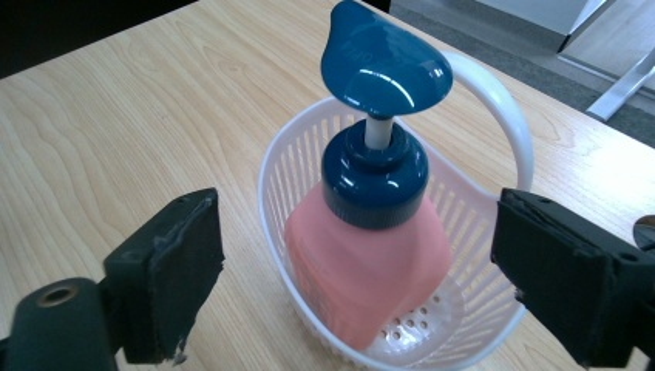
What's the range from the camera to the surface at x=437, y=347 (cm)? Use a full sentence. The camera sees the surface at x=437, y=347 at a depth of 19.6 cm.
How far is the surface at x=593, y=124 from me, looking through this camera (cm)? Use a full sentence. The surface at x=593, y=124 appears at a camera distance of 30.0 cm.
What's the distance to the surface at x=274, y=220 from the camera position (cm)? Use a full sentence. From the lens, the surface at x=274, y=220 is about 16.8 cm away.
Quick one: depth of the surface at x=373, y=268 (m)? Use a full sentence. Looking through the camera, the surface at x=373, y=268 is about 0.128 m away.
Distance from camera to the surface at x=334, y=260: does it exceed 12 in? no
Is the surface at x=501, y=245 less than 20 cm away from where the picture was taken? yes
